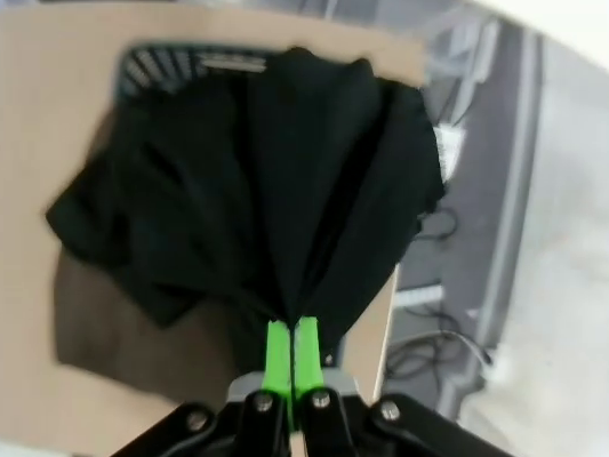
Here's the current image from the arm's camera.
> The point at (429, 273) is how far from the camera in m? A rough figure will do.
1.5 m.
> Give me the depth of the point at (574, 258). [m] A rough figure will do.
1.3 m.
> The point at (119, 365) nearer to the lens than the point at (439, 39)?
Yes.
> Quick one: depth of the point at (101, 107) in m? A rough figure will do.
0.4 m.
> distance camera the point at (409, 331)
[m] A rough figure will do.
1.6 m.
